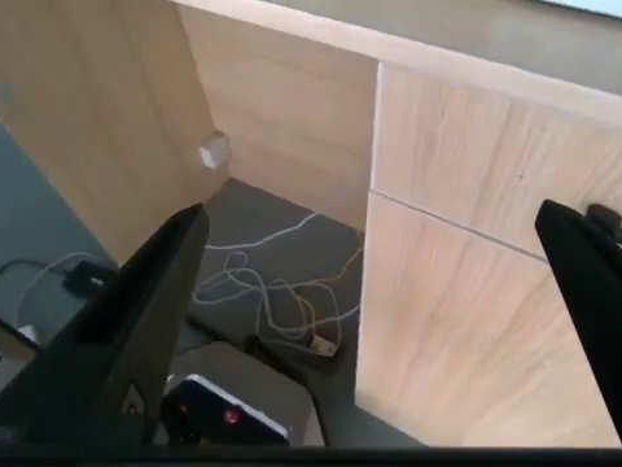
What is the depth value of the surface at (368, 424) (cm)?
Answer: Depth: 103.2cm.
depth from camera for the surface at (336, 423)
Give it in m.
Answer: The depth is 1.047m.
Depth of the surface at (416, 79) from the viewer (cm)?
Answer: It's roughly 27.7cm from the lens.
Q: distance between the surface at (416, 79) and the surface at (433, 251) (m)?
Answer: Just about 0.203m.
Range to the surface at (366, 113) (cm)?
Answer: Estimated at 98.7cm.
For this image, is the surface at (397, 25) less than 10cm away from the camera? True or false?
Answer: False
